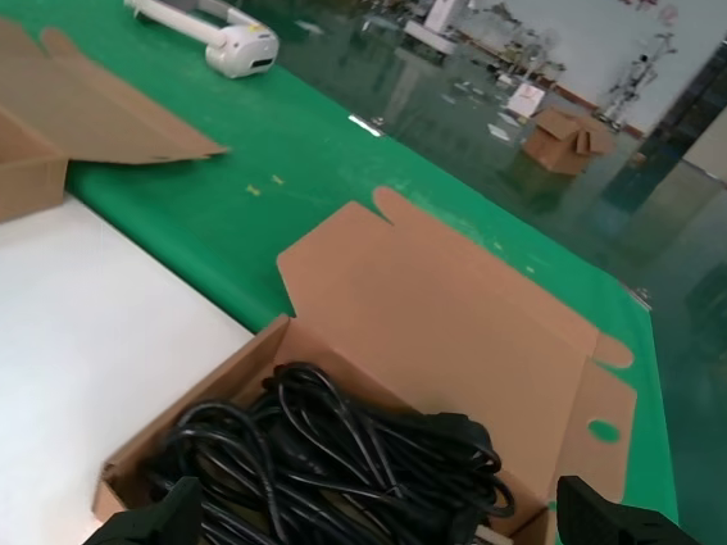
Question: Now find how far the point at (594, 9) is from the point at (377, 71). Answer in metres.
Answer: 3.646 m.

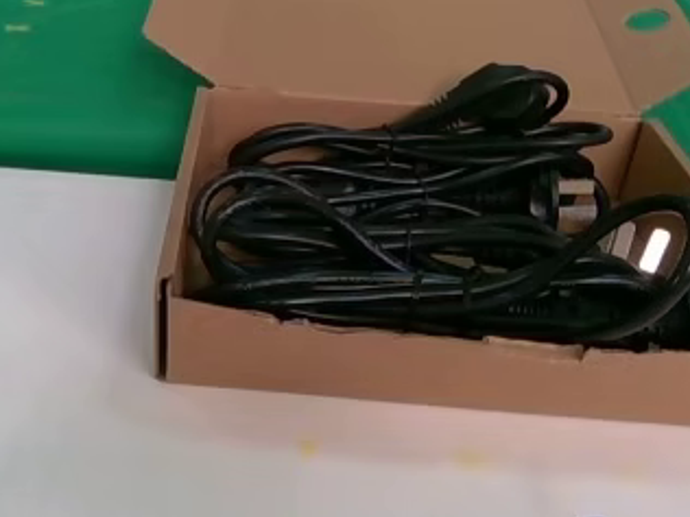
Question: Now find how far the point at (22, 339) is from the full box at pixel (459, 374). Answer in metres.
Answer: 0.181 m.

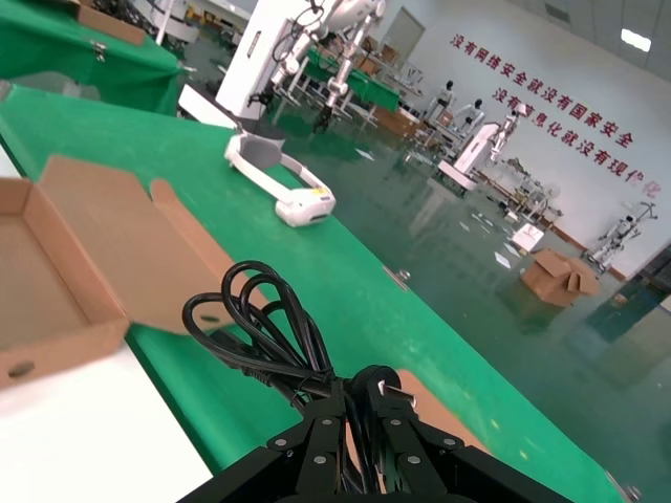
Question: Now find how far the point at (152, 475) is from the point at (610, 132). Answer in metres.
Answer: 7.391 m.

